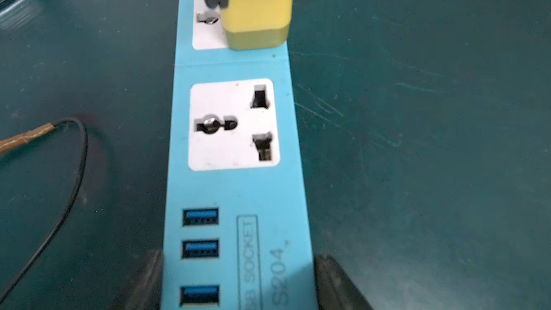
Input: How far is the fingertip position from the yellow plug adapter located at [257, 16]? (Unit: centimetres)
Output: Around 8.3 centimetres.
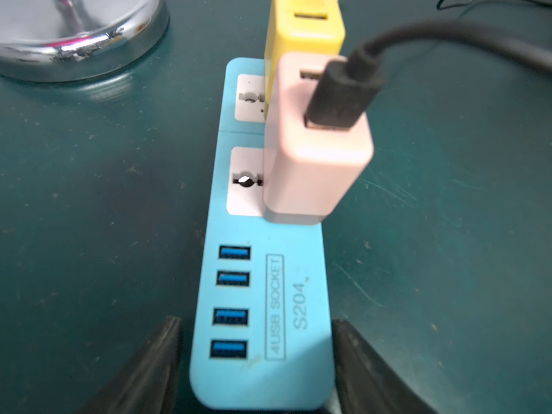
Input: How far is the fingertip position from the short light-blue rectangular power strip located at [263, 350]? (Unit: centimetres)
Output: Around 2.0 centimetres.
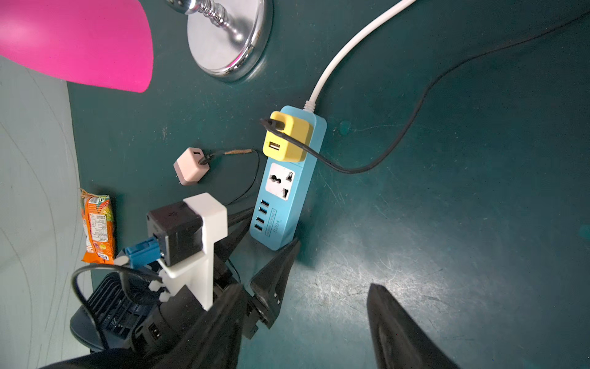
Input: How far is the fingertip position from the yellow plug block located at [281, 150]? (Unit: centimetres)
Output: Around 13.5 centimetres.
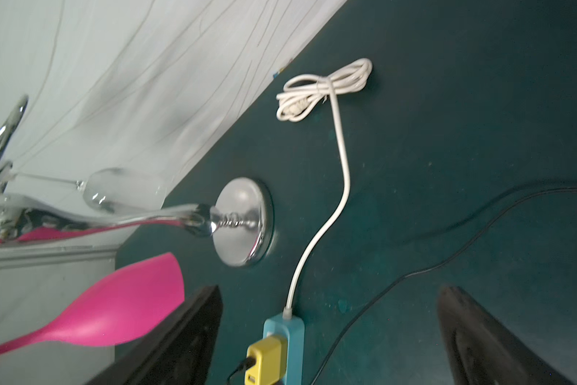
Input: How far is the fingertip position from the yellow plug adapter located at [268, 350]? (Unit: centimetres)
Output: Around 26.8 centimetres.
